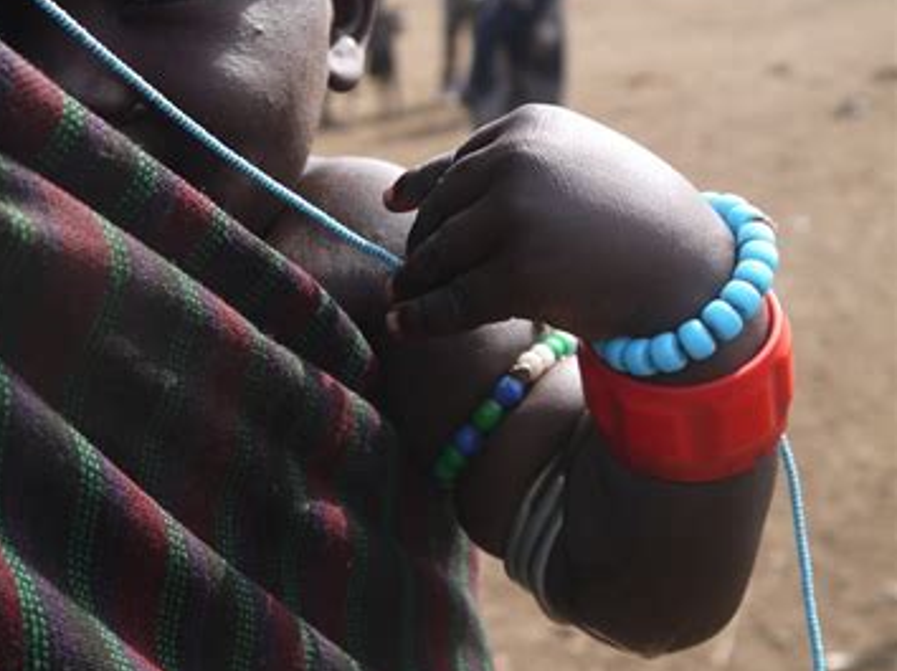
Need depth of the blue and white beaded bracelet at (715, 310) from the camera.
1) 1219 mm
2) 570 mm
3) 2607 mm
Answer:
2
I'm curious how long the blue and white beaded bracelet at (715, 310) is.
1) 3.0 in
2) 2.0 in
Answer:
2
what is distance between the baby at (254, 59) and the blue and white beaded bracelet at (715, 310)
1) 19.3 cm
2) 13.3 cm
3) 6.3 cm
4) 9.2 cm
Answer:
2
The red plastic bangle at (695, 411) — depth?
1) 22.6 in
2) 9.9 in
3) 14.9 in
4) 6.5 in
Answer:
1
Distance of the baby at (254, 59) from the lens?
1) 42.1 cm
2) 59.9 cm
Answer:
2
